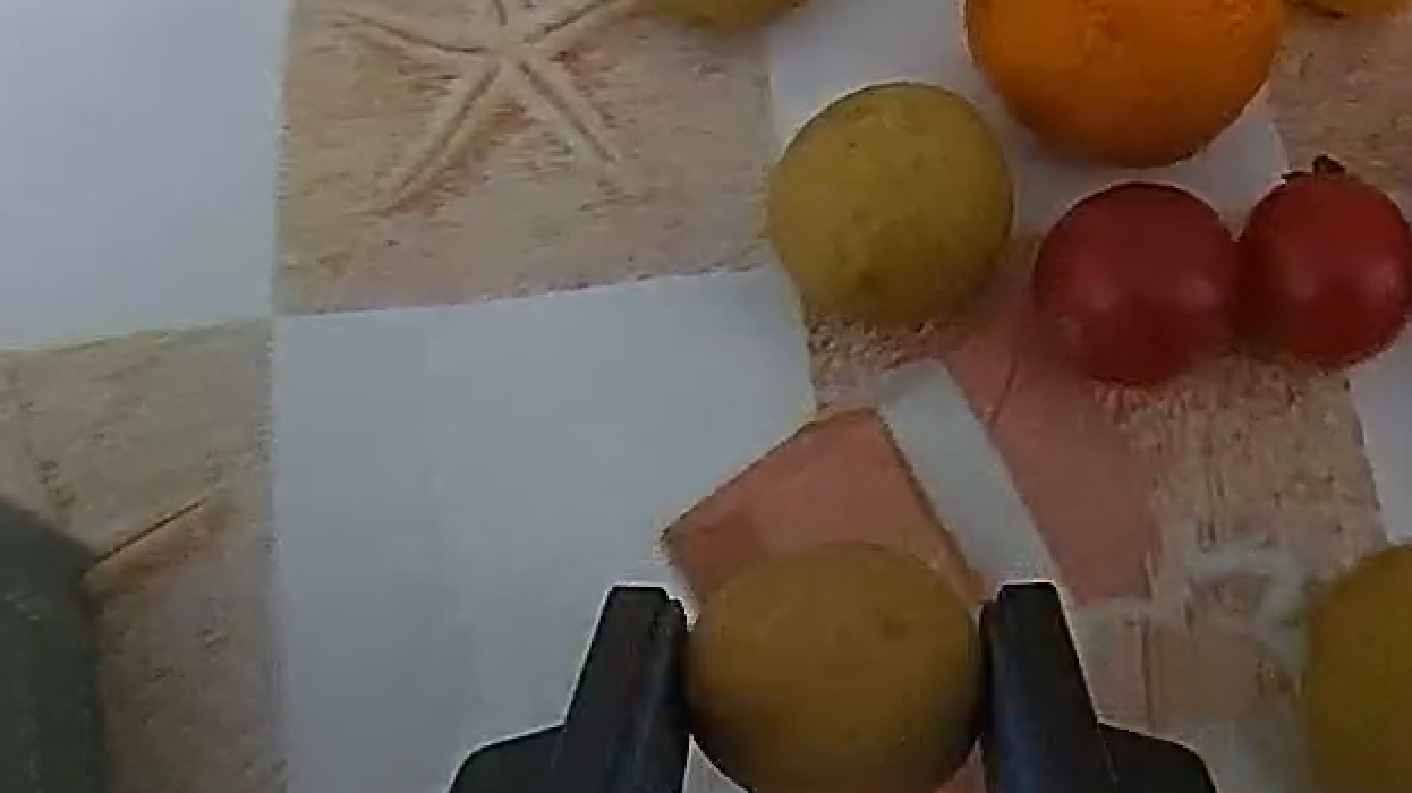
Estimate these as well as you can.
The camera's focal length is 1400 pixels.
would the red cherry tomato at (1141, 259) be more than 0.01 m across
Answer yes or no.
yes
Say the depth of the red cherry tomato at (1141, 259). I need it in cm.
Estimated at 14.8 cm.
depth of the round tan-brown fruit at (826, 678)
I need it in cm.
I'd say 10.9 cm.
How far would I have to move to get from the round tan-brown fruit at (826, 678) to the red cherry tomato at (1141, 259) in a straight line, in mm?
That's roughly 61 mm.
